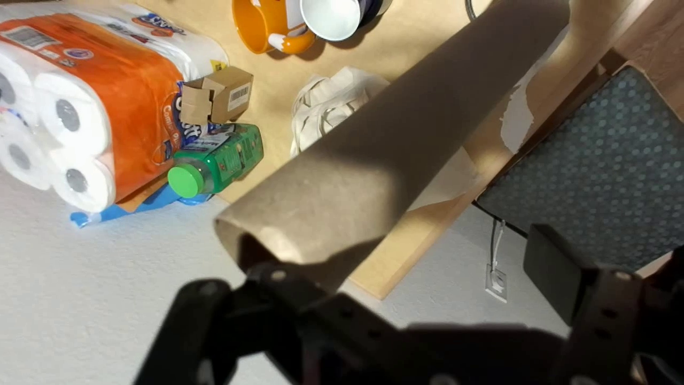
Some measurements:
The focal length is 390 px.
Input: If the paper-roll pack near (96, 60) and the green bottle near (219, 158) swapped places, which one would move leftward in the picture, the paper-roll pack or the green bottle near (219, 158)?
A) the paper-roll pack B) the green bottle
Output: B) the green bottle
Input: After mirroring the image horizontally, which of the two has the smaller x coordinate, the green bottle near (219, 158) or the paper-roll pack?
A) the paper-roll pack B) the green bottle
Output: B) the green bottle
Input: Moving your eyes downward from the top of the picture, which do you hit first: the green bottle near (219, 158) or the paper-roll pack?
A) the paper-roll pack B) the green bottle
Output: A) the paper-roll pack
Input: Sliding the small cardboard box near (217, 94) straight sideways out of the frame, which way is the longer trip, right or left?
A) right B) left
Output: A) right
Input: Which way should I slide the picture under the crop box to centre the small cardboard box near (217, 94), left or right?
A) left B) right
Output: B) right
